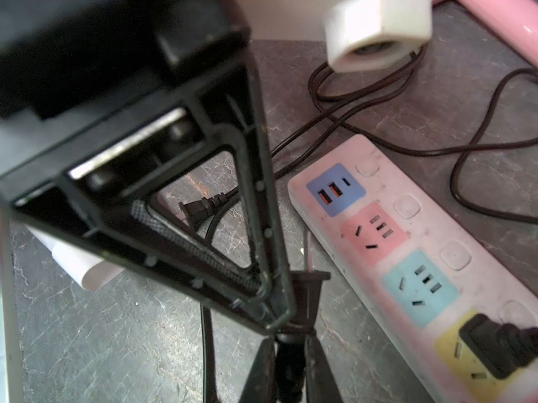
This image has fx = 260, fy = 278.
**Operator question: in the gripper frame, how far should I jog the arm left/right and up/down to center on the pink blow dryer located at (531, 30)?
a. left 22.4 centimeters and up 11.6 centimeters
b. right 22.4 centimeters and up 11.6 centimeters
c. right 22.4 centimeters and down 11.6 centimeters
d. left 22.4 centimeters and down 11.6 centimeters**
b. right 22.4 centimeters and up 11.6 centimeters

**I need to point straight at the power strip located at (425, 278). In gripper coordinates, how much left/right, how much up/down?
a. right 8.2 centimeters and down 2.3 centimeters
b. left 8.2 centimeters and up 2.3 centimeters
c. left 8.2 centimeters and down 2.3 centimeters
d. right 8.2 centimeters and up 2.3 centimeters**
a. right 8.2 centimeters and down 2.3 centimeters

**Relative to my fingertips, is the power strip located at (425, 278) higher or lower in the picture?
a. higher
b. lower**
a. higher

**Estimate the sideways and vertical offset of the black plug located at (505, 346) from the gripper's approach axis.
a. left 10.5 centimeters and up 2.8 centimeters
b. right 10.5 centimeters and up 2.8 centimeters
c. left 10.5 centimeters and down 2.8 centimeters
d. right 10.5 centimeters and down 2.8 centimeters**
d. right 10.5 centimeters and down 2.8 centimeters

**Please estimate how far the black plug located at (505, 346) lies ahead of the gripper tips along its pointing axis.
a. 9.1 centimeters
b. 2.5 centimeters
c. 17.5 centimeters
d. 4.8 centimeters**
b. 2.5 centimeters

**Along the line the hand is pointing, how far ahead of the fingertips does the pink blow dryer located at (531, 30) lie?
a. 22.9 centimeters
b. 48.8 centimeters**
a. 22.9 centimeters

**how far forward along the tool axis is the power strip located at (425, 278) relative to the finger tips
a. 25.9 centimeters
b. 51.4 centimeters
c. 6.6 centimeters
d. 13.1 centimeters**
c. 6.6 centimeters

